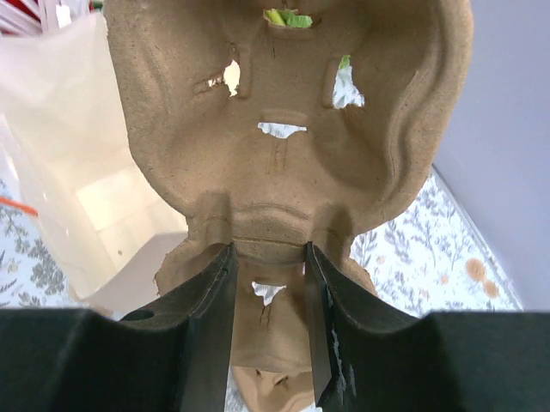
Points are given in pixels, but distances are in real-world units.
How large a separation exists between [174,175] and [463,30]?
0.102m

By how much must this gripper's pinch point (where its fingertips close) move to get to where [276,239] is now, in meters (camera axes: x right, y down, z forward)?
(0.002, -0.007, -0.011)

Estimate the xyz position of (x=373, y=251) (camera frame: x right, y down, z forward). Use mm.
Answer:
(159, 67, 546)

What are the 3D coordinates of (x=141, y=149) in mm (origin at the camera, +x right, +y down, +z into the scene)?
(-46, -21, 116)

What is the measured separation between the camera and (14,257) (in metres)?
0.436

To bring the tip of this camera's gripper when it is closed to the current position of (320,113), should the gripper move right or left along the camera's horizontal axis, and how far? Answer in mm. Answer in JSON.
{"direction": "right", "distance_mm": 21}

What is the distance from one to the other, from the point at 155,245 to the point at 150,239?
0.011 meters

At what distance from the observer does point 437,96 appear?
0.096 meters

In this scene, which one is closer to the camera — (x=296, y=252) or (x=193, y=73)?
(x=193, y=73)

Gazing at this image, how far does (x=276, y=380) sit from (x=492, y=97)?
51.2 centimetres

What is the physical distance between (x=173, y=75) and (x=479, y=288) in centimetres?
61.7

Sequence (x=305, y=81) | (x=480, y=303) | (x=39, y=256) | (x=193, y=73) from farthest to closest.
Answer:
(x=480, y=303) > (x=39, y=256) > (x=305, y=81) > (x=193, y=73)

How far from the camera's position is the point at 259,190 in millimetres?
135

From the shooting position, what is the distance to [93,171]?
49.2 centimetres

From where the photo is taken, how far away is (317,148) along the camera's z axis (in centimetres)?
14.5

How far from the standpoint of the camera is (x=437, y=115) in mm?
99

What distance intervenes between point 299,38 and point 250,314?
0.118 metres

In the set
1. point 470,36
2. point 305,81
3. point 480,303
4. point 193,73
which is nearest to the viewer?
point 470,36

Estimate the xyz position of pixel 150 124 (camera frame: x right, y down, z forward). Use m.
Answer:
(-0.041, -0.028, 0.111)

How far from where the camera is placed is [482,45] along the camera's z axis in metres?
0.487

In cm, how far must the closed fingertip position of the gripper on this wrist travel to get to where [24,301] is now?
43.1

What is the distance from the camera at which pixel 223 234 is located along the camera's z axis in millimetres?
143

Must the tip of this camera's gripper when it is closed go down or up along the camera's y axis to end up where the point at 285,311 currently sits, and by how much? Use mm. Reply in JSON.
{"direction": "down", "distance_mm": 27}

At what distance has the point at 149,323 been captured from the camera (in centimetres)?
6.7

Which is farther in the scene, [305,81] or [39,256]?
[39,256]

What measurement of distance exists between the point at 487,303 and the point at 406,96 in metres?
0.589

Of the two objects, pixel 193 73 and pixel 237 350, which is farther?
pixel 237 350
